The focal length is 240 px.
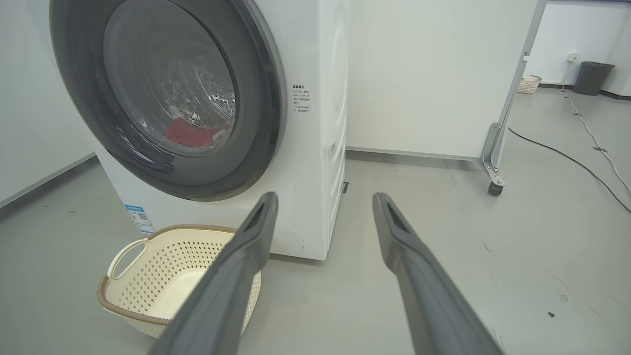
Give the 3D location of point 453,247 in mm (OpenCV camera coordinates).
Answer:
(398, 156, 702)

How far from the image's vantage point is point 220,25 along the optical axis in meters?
0.356

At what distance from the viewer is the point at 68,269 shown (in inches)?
25.78

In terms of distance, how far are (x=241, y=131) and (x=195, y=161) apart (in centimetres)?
14.5

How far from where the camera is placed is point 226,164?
18.87 inches

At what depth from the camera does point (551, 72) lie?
207.8 centimetres

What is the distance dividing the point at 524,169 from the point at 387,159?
0.598 metres

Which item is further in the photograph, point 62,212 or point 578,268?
point 62,212

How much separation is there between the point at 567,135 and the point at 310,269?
1.705 meters

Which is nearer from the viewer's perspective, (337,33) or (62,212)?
(337,33)

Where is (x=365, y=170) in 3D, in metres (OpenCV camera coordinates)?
(0.219, -0.107, 1.090)

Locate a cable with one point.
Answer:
(567,158)

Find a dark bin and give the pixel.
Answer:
(589, 77)

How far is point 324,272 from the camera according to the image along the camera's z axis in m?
0.638

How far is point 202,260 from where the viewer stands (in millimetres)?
625

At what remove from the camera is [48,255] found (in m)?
0.697

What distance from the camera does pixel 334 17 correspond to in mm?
449

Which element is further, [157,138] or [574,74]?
[574,74]

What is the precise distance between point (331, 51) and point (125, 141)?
461 millimetres
